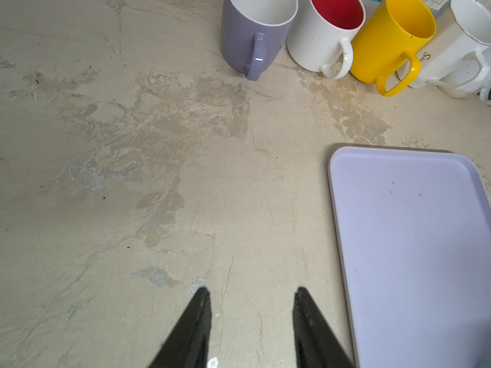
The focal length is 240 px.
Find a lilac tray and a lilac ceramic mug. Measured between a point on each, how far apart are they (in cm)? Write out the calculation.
Lilac tray: pixel (439, 315), depth ≈ 29.5 cm
Lilac ceramic mug: pixel (259, 1), depth ≈ 31.9 cm
Difference in the image plane ≈ 44.1 cm
Depth difference = 31.9 - 29.5 = 2.4 cm
Straight-line distance = √(difference in the image plane² + depth difference²) = √(44.1² + 2.4²) = 44.2 cm
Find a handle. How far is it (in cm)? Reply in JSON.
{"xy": [344, 43], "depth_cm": 30.9}
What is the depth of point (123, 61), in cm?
30.0
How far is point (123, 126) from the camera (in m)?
0.274
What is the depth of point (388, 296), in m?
0.286
